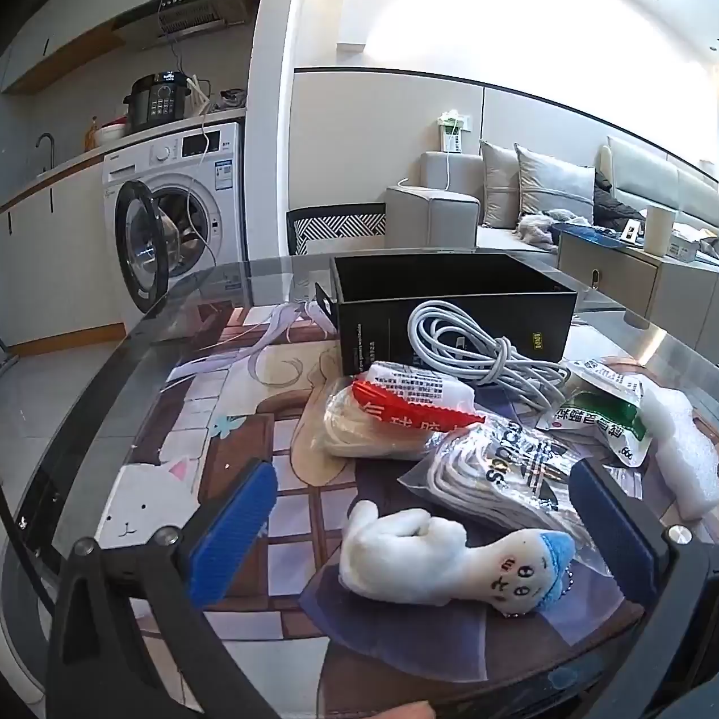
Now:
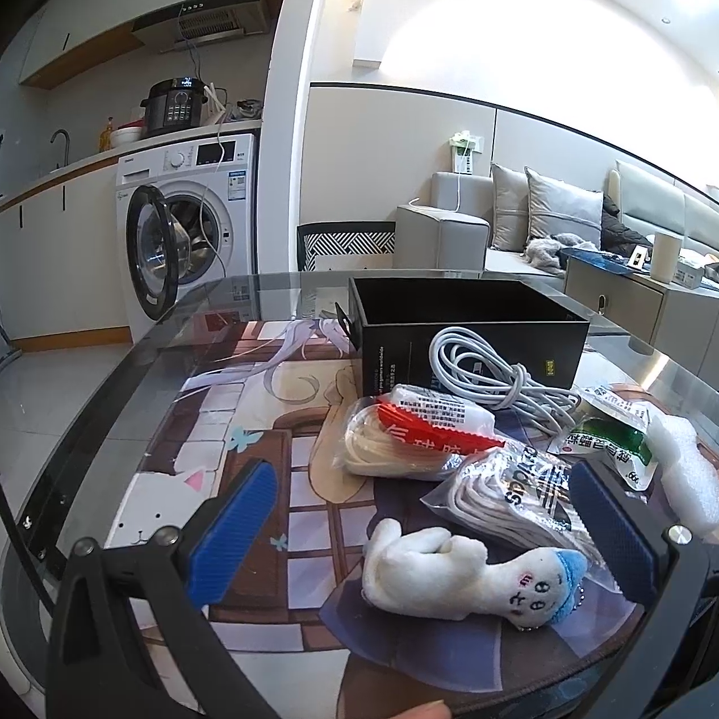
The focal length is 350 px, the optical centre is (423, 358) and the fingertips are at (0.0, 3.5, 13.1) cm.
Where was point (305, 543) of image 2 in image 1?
[285, 528]
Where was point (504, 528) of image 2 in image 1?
[488, 509]
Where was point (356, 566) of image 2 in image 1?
[336, 551]
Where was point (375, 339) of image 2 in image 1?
[352, 317]
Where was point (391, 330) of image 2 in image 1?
[368, 306]
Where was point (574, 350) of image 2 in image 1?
[562, 322]
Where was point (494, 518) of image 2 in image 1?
[476, 498]
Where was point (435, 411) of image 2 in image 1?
[411, 387]
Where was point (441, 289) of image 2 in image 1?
[420, 264]
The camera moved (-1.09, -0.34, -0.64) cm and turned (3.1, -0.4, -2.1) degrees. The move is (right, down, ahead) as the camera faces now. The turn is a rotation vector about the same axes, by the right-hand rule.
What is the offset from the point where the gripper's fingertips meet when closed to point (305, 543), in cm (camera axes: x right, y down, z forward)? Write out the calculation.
In image 1: (285, 528)
Lens distortion: too large to triangulate
Depth: about 14.8 cm
Right of the camera: about -5.9 cm
Down from the camera: about 9.1 cm
Offset = (right, down, depth) - fingertips = (-5.9, 9.1, 14.8) - (0.0, 3.5, 13.1) = (-5.9, 5.6, 1.7) cm
Between the fingers? no
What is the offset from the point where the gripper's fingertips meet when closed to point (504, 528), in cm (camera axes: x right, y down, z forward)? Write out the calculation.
In image 1: (488, 509)
Lens distortion: too large to triangulate
Depth: about 14.3 cm
Right of the camera: about 3.7 cm
Down from the camera: about 7.8 cm
Offset = (right, down, depth) - fingertips = (3.7, 7.8, 14.3) - (0.0, 3.5, 13.1) = (3.7, 4.3, 1.2) cm
Between the fingers? no
